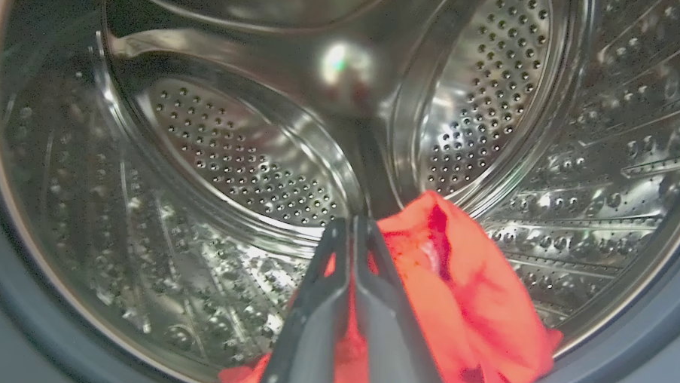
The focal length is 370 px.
Is the gap between the camera and the point at (663, 376) smaller than 5 inches? Reply YES or NO.
=> NO.
Pick the nearer of the point at (37, 365) and the point at (181, 381).
=> The point at (37, 365).
depth from camera for the point at (663, 344)
A rough figure will do.
=> ~7 inches.
So how far away from us is the point at (641, 315) in this picture? A rough figure will do.
=> ~8 inches.
For this image, determine the depth of the point at (577, 340). A rough figure will do.
=> ~9 inches.
the depth at the point at (170, 376)? A rough figure will do.
=> ~8 inches.
What's the spatial distance between the point at (181, 381) and the point at (37, 365)? A rough figure will do.
=> ~3 inches.
